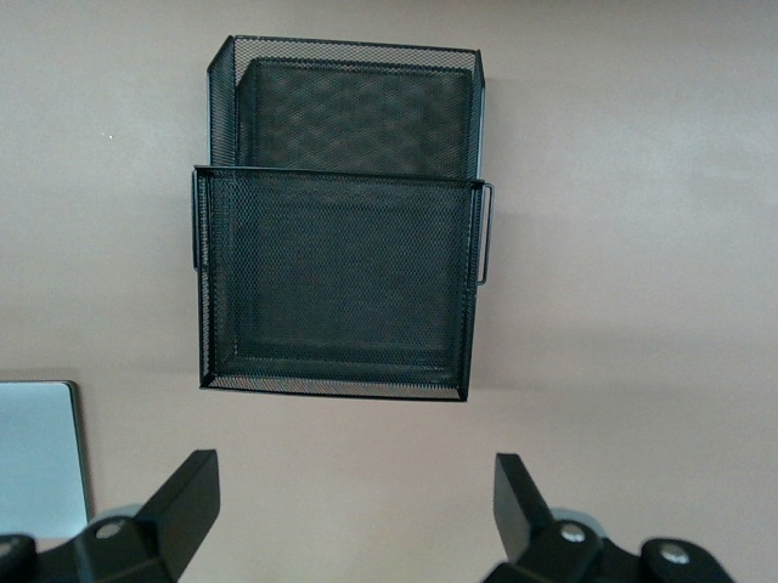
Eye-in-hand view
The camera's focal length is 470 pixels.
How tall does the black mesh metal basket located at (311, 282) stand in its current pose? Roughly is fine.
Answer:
About 143 mm.
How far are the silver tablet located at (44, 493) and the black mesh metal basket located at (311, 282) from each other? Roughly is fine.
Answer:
About 449 mm.
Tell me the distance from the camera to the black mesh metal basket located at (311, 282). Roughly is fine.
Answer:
About 555 mm.
